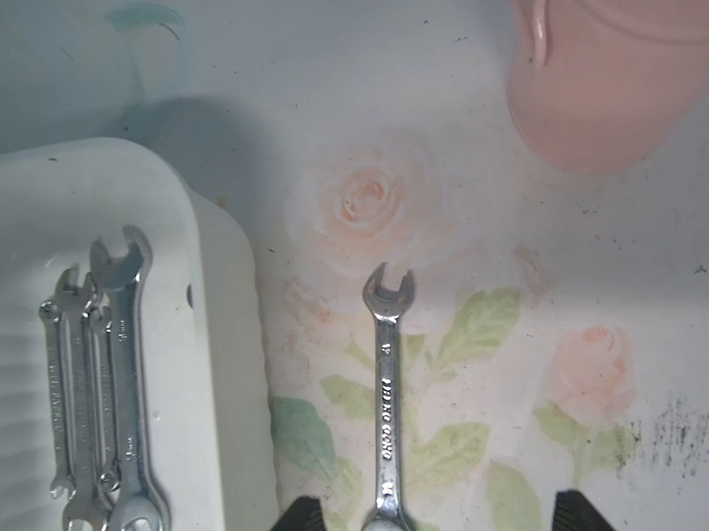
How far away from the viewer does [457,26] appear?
0.728 feet

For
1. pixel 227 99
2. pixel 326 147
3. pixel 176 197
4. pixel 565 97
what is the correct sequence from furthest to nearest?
pixel 227 99 > pixel 326 147 > pixel 176 197 > pixel 565 97

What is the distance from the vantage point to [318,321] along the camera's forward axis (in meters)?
0.226

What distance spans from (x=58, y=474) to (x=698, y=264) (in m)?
0.380

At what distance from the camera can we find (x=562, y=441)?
178 millimetres

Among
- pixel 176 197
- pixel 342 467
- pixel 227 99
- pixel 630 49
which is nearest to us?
pixel 630 49

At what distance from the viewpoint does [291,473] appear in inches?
8.67

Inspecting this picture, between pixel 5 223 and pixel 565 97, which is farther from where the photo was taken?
pixel 5 223

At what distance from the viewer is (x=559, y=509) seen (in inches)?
3.17

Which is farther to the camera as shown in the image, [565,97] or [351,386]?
[351,386]

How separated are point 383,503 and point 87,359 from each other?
19.8 cm

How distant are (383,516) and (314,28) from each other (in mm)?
267

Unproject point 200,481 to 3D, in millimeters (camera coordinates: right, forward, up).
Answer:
(-86, 235, -117)

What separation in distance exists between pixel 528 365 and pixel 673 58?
138mm

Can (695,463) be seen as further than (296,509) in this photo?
Yes

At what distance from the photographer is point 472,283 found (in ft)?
0.662

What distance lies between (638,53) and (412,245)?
0.130m

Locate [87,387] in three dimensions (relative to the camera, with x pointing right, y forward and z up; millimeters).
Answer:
(-157, 264, -70)

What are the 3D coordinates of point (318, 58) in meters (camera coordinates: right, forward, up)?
(-0.018, 0.246, 0.116)

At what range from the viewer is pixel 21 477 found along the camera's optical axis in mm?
254

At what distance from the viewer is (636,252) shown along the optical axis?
0.178 m

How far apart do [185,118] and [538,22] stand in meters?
0.218

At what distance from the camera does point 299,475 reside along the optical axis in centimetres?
21.9
